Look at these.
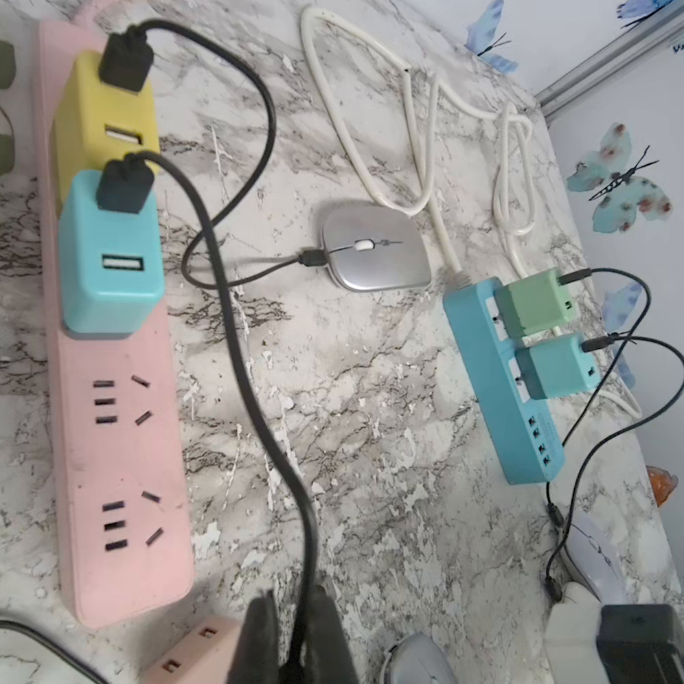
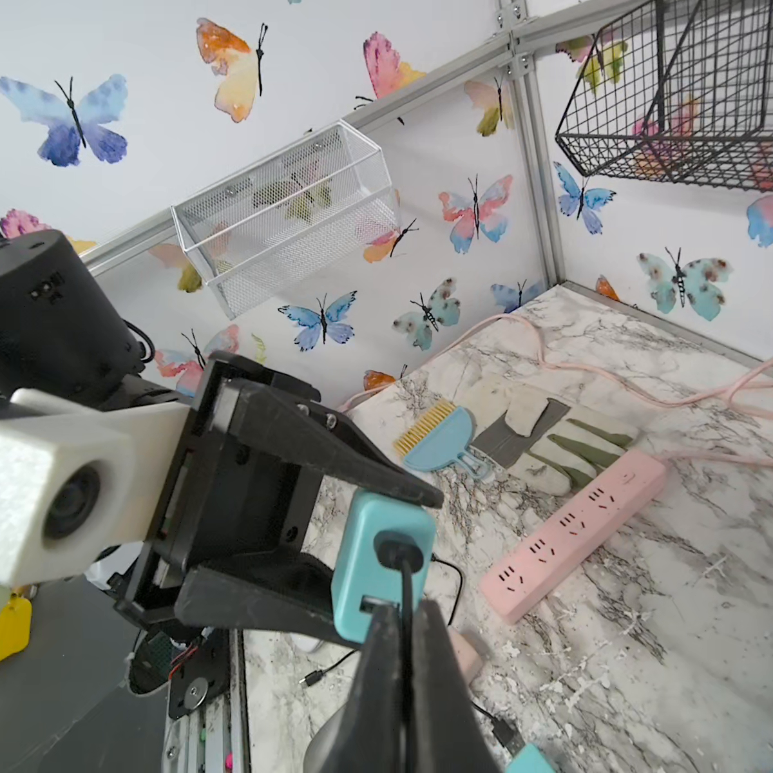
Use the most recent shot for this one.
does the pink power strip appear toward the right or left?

right

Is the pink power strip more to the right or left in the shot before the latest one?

left

